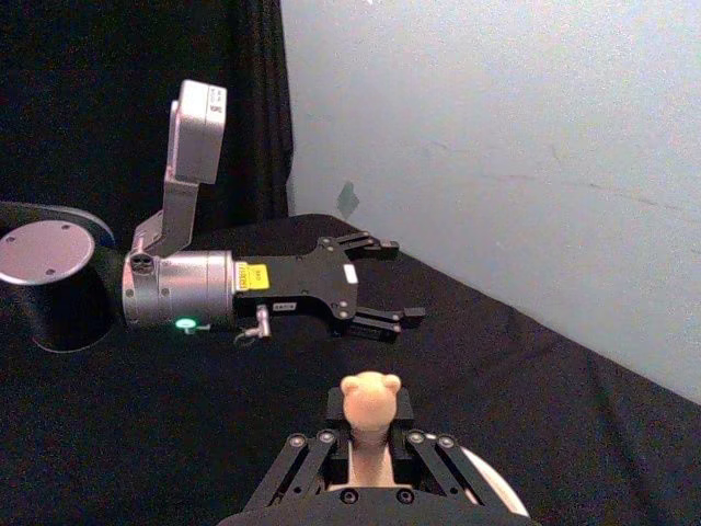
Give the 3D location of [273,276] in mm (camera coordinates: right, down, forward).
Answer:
(-58, 11, 337)

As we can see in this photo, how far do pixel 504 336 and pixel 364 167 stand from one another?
1.278ft

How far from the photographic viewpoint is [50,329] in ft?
0.932

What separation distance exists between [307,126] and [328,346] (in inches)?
21.05

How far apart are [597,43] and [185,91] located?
15.77 inches

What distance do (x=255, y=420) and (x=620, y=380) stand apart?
366 millimetres

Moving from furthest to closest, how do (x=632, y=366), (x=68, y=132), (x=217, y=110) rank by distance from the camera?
1. (x=68, y=132)
2. (x=632, y=366)
3. (x=217, y=110)

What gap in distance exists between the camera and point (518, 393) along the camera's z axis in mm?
420

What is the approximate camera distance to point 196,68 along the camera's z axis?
833 mm

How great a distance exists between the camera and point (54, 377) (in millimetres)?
414

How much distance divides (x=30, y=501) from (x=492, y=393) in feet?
1.263

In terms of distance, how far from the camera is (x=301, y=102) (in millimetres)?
863

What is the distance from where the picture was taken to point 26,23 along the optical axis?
2.231ft

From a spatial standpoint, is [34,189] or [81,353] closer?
[81,353]

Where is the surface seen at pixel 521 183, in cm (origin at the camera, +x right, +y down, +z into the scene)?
(21.0, -9.6, 51.9)

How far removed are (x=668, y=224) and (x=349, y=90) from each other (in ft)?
1.686

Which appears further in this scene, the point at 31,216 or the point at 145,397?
the point at 145,397

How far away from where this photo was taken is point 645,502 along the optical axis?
31.8 cm

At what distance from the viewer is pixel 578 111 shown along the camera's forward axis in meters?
0.445

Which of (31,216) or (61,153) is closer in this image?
(31,216)

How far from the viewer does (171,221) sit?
26.1 centimetres

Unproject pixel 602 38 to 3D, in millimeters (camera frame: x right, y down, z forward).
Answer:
(245, -216, 411)

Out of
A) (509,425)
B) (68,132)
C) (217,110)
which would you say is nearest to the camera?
(217,110)
